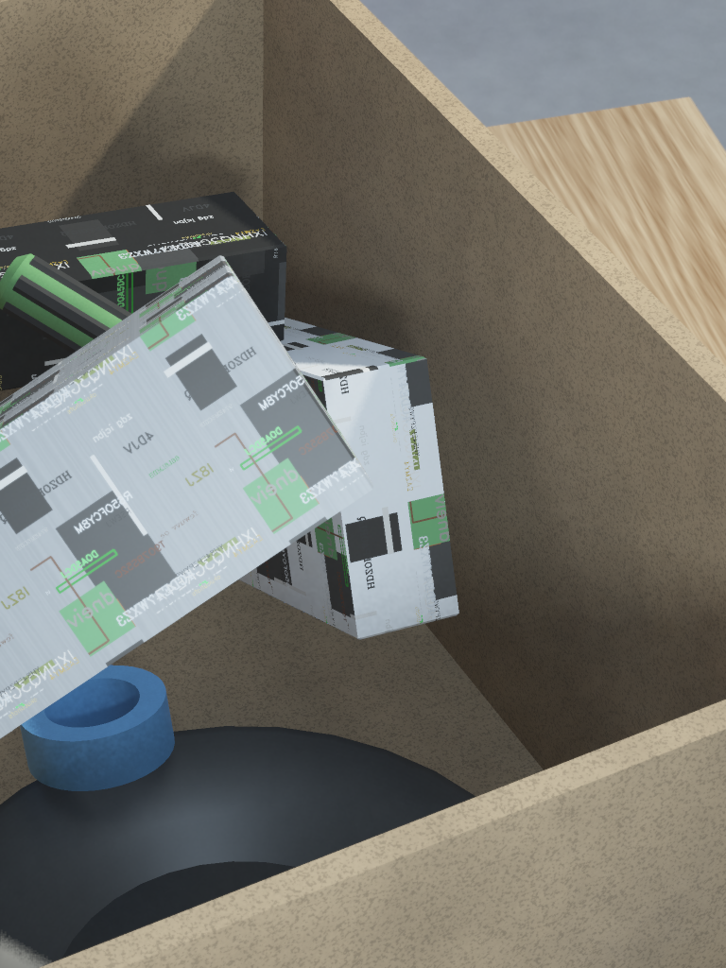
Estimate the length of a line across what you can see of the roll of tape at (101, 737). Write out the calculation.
Physical size ≈ 5.0 cm
Edges: (38, 780), (166, 694)
Apparent size = sqrt((166 - 38)^2 + (780 - 694)^2) = 154 px
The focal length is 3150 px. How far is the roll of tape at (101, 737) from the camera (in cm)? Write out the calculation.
Depth = focal length * physical size / apparent size = 3150 * 5.0 / 154 = 102.3 cm
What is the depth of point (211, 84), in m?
1.10
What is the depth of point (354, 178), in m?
1.07
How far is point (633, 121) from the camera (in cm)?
138.3
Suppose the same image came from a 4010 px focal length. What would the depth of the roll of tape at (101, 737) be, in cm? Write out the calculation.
Depth = focal length * physical size / apparent size = 4010 * 5.0 / 154 = 130.2 cm
